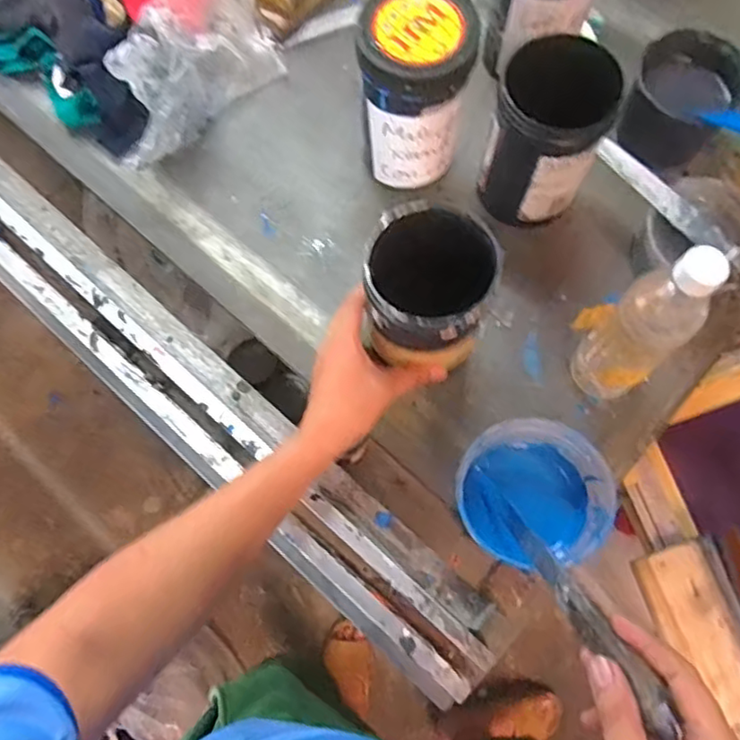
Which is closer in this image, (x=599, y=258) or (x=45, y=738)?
(x=45, y=738)

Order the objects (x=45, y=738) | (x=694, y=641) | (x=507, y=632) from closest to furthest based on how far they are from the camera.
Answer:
(x=45, y=738) → (x=694, y=641) → (x=507, y=632)

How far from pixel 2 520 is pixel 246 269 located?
4.100ft

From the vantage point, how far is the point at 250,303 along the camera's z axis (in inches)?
25.63

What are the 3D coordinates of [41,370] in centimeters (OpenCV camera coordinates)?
(-81.2, 0.6, 152.2)

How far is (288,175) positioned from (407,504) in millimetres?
815

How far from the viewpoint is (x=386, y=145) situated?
0.634m

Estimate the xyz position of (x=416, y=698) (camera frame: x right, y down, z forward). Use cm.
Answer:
(9.5, 68.4, 124.6)

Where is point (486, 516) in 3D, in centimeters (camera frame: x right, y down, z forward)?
(10.8, 13.8, 57.0)

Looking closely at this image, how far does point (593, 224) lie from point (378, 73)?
28.4 cm

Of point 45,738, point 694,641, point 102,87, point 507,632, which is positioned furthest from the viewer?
point 507,632

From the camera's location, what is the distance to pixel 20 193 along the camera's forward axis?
72.2 centimetres

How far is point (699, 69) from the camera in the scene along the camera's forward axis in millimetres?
647

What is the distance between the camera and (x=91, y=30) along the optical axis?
0.695 meters

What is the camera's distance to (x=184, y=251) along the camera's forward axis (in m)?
0.684

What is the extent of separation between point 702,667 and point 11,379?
5.049 ft

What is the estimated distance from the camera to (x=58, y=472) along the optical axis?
1.573 m

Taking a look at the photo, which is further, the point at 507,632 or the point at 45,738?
the point at 507,632

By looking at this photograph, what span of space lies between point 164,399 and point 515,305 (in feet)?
1.202

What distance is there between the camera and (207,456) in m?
0.578

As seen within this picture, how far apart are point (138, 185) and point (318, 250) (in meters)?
0.221

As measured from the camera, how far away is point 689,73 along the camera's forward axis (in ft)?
2.129

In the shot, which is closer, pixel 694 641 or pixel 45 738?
pixel 45 738
